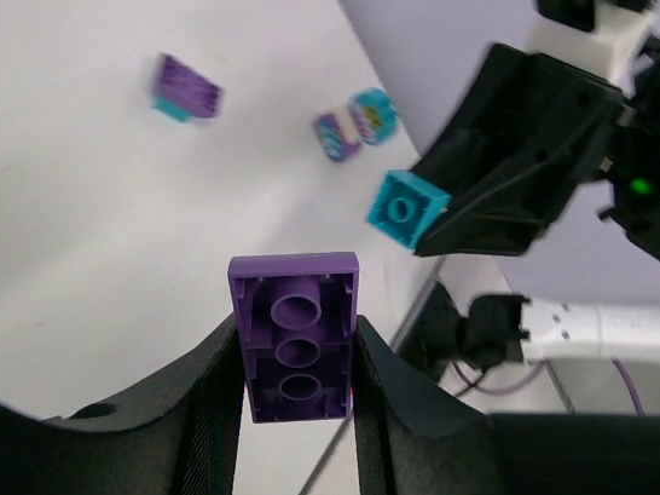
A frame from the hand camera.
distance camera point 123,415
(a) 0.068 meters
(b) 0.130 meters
a
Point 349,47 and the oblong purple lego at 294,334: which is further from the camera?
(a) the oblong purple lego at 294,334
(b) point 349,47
b
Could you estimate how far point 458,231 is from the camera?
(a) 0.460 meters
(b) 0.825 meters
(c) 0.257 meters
c
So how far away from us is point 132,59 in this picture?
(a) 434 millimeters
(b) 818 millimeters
a
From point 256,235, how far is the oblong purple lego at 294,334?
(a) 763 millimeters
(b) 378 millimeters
b
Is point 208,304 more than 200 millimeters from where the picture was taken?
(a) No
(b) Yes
b
